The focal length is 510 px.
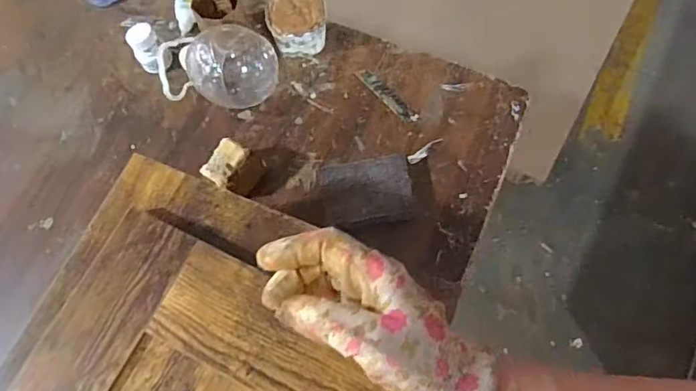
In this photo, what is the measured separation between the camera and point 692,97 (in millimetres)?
1583

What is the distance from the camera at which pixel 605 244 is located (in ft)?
4.713

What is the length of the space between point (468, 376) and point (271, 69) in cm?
45.1

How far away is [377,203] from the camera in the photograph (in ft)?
1.796

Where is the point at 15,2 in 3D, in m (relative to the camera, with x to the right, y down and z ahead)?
(-0.456, -0.265, 0.702)

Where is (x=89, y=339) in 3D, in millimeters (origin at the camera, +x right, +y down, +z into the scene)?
(-176, 98, 348)

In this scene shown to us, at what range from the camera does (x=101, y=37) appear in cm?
67.5

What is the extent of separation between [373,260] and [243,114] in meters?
0.392

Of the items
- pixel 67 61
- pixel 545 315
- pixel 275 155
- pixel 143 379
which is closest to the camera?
pixel 143 379

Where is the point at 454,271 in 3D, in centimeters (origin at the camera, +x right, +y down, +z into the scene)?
(11.4, 8.1, 54.8)

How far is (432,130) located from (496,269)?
0.831 meters

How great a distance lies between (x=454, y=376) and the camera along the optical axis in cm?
26.3

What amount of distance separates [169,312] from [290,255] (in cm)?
11.1

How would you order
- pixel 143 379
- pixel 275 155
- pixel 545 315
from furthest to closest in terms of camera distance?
1. pixel 545 315
2. pixel 275 155
3. pixel 143 379

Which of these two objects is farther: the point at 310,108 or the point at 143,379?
the point at 310,108

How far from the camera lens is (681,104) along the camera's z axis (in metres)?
1.608

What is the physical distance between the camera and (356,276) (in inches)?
11.25

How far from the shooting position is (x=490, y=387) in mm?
264

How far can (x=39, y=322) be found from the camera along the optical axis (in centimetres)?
36.2

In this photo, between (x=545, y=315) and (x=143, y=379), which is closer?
(x=143, y=379)

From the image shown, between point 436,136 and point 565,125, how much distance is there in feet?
2.875

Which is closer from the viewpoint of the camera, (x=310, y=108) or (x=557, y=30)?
(x=310, y=108)

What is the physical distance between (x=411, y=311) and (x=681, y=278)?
140.0 cm
